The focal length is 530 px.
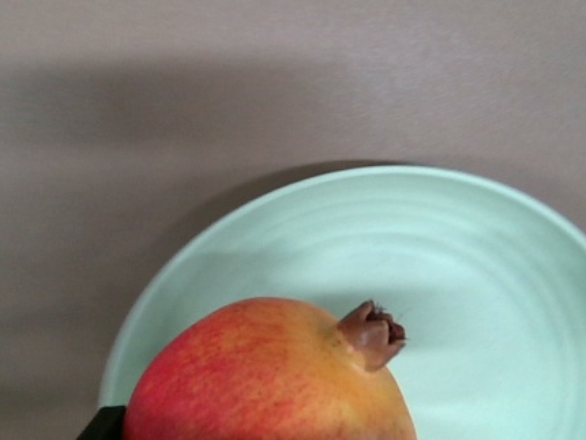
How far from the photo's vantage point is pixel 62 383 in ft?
0.77

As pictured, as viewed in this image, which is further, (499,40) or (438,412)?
(438,412)

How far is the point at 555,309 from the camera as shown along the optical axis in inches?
8.92

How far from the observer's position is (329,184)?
204mm

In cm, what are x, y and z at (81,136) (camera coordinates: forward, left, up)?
(21.0, 8.4, 3.3)

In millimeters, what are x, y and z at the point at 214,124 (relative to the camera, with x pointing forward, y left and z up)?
(211, 31, 38)

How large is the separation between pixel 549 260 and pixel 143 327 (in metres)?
0.17

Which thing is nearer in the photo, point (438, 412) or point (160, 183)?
point (160, 183)

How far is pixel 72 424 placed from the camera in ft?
0.78

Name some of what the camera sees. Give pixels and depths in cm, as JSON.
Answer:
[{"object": "pale green plate", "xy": [519, 308], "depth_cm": 22.8}, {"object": "red apple", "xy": [265, 437], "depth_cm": 12.4}]

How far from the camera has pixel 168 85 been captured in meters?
0.21

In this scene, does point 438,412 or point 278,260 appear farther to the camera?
point 438,412

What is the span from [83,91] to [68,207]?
0.05m

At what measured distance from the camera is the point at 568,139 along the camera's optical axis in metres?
0.22

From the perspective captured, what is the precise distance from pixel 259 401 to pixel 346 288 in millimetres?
101

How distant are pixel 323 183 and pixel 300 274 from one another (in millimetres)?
42

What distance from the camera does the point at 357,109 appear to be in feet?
0.69

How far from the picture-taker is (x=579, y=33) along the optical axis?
20.9cm
